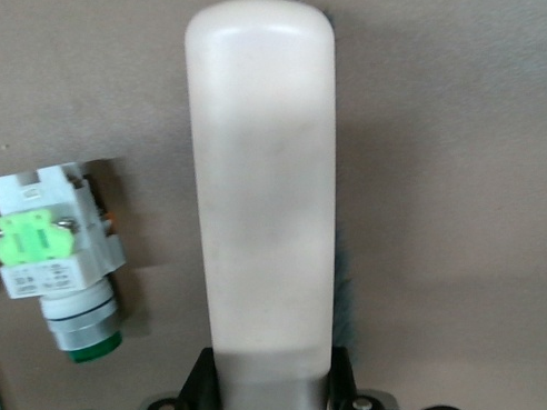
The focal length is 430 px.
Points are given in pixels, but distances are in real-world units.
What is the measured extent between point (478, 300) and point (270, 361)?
0.092 m

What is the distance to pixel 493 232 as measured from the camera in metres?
0.157

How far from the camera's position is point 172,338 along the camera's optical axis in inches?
8.00

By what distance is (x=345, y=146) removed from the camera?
163mm

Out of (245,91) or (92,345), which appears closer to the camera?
(245,91)

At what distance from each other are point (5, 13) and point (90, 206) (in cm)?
8.6

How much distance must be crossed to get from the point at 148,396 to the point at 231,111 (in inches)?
6.68

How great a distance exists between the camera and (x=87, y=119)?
0.186 m

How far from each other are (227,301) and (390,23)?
0.109 metres

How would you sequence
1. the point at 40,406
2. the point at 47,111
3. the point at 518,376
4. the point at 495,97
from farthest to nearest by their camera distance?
the point at 40,406
the point at 47,111
the point at 518,376
the point at 495,97

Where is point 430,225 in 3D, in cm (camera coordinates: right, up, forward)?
(6.1, -0.8, 16.2)

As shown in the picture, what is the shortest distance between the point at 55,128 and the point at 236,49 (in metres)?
0.124

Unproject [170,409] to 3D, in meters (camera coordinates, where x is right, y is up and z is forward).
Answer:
(-0.027, -0.055, 0.116)

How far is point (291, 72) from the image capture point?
3.99 inches

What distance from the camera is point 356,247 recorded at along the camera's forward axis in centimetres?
17.1

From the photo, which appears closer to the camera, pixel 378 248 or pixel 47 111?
pixel 378 248

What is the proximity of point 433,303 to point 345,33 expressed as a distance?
110 millimetres

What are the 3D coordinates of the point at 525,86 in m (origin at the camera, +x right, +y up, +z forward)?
(0.087, 0.041, 0.143)

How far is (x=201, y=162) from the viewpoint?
11.3cm

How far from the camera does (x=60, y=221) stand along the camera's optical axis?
6.67 inches

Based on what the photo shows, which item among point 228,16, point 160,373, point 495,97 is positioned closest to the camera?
point 228,16

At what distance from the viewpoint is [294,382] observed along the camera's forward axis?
12.7cm

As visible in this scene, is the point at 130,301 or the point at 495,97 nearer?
the point at 495,97
